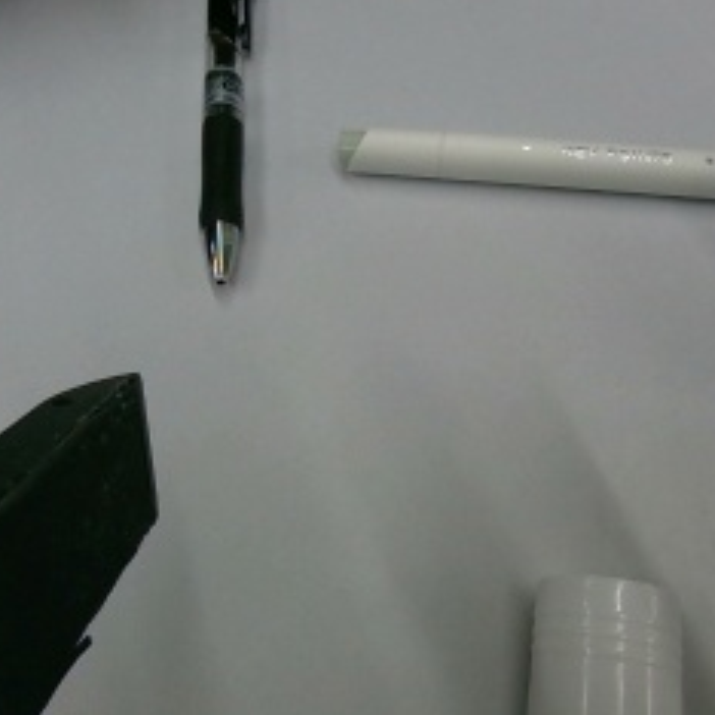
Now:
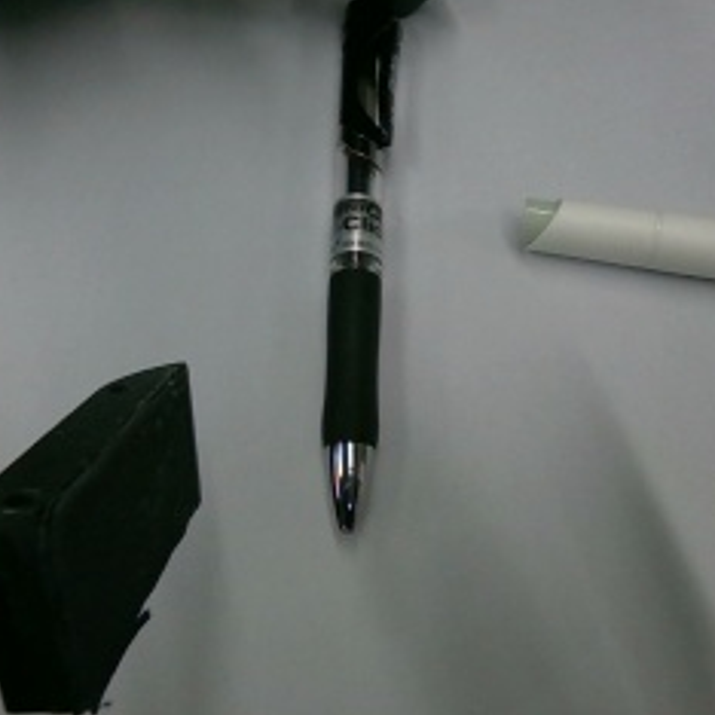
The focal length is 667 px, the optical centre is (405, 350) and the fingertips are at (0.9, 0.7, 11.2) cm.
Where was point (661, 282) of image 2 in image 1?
[452, 189]
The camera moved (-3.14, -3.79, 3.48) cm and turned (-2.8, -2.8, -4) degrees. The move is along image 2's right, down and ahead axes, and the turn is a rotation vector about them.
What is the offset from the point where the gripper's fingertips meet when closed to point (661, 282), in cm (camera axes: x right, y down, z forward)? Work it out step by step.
Match in image 1: (452, 189)
Lens distortion: small
With the camera's turn undone = (452, 189) rotated by (2.8, 2.8, 4) degrees = (498, 158)
Parallax in x = 498 - 661 = -163 px
Pixels from centre = 498 - 405 = 93 px
Depth = (focal length × move right - pixels from centre × move ahead) / parallax = (667 × (-3.14) - 93 × 3.48) / (-163) = (-2094.38 - 323.64) / (-163) = -2418.02 / (-163) = 14.8 cm
Right of the camera = (x - centre x) × depth / focal length = (661 - 405) × 14.8 / 667 = 5.7 cm
Down from the camera = (y - centre y) × depth / focal length = (282 - 350) × 14.8 / 667 = -1.5 cm
Offset = (right, down, depth) - fingertips = (5.7, -1.5, 14.8) - (0.9, 0.7, 11.2) = (4.8, -2.2, 3.6) cm
Would closing now pinch that exact spot? no
